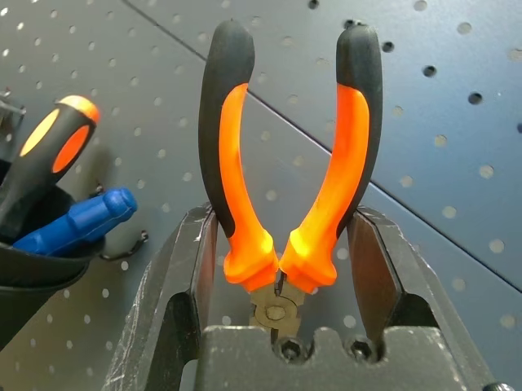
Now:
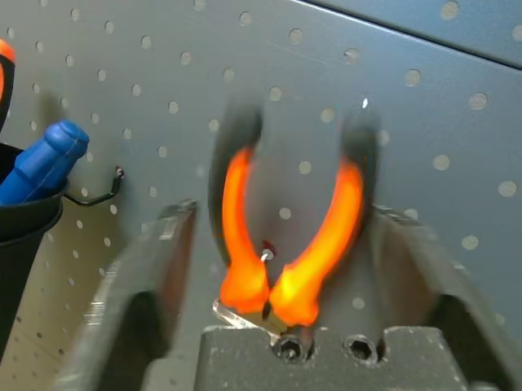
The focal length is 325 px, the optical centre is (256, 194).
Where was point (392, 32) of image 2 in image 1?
[408, 209]
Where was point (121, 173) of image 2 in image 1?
[146, 237]
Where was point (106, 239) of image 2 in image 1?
[105, 290]
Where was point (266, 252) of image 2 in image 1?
hidden
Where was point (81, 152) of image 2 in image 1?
[127, 218]
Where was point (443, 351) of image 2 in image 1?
on the gripper
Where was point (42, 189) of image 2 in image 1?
[83, 241]
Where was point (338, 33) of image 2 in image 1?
[367, 195]
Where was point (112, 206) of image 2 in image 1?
[124, 262]
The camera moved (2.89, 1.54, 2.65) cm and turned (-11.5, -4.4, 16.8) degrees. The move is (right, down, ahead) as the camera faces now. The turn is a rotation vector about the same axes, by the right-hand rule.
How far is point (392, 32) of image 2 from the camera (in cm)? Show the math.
Same point in image 1: (408, 209)
Lens distortion: small
With the camera's turn undone = (408, 209) rotated by (11.5, 4.4, -16.8) degrees = (432, 92)
Disparity in y = 92 - 32 = 60 px
Pixels from centre = 92 - 194 = -102 px
Depth = (focal length × move down - pixels from centre × move ahead) / disparity = (325 × 1.54 - (-102) × 2.65) / 60 = (500.5 - (-270.3)) / 60 = 770.8 / 60 = 12.8 cm
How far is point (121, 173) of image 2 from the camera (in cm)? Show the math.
Same point in image 1: (146, 237)
Lens distortion: small
With the camera's turn undone = (146, 237) rotated by (11.5, 4.4, -16.8) degrees = (181, 197)
Disparity in x = 181 - 121 = 60 px
Pixels from centre = 181 - 256 = -75 px
Depth = (focal length × move right - pixels from centre × move ahead) / disparity = (325 × 2.89 - (-75) × 2.65) / 60 = (939.25 - (-198.75)) / 60 = 1138 / 60 = 19.0 cm
